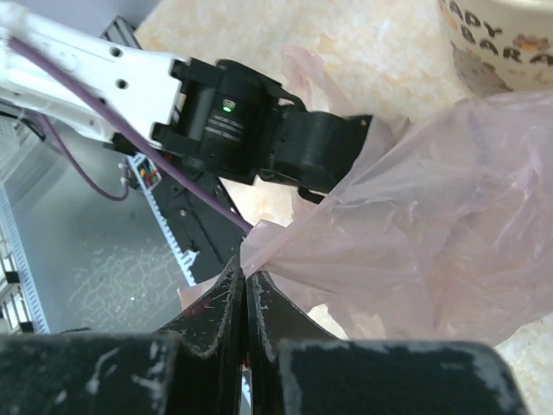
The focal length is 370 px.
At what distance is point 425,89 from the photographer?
465 millimetres

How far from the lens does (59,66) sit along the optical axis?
234 mm

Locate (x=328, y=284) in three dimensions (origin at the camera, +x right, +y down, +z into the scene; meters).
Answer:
(0.024, 0.035, 0.174)

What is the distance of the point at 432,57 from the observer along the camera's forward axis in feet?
1.527

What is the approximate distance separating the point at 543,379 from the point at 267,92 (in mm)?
390

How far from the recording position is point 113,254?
651 millimetres

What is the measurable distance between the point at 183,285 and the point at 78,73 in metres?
0.401

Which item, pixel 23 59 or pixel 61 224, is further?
pixel 61 224

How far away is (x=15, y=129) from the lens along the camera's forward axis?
2.683 ft

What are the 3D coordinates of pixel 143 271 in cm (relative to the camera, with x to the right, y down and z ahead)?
(-22.6, 10.9, 61.7)

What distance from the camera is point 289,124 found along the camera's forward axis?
0.265 meters

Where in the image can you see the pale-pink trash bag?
(486, 216)

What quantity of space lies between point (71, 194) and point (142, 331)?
0.321 meters

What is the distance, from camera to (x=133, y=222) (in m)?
0.640

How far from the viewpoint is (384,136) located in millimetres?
253

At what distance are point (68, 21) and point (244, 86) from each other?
61.1 cm

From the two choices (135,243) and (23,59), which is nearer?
(23,59)

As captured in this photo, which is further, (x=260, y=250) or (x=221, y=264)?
(x=221, y=264)
